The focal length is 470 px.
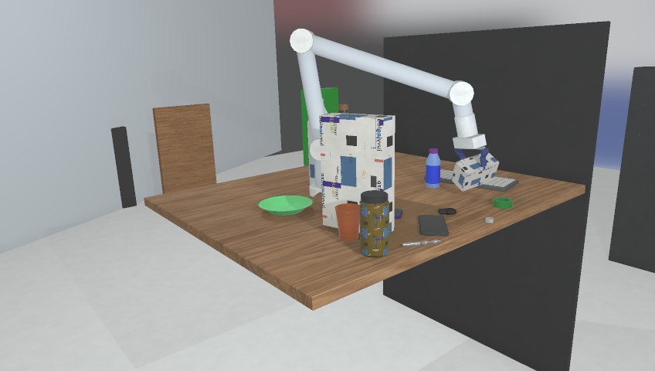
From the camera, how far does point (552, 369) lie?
72.97 inches

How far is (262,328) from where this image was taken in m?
2.27

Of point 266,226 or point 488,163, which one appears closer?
point 266,226

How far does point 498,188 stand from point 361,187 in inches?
24.19

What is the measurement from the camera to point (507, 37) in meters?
1.75

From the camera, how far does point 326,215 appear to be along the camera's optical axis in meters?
1.29

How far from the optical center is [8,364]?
6.734 ft

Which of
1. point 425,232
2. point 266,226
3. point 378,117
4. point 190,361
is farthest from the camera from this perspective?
point 190,361

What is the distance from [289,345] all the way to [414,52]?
141.9 cm

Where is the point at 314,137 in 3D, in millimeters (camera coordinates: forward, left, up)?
(1532, 41, 153)

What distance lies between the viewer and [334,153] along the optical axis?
123.1 cm

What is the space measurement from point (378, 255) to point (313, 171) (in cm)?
64.0

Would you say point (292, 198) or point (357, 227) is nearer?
point (357, 227)

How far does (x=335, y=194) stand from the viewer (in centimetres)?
126.0

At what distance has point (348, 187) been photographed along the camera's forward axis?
1.23 metres

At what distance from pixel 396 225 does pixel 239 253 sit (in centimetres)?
43.3

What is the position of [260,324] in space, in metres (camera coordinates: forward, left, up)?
(2.308, 0.325, -0.674)
